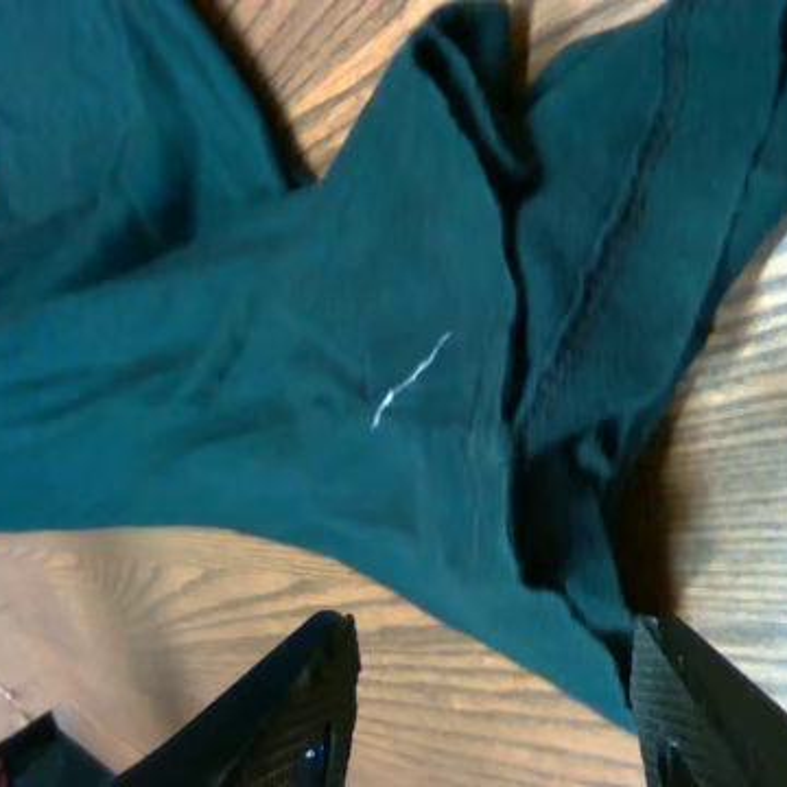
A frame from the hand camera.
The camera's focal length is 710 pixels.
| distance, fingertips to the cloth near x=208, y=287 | 17.5 centimetres. |
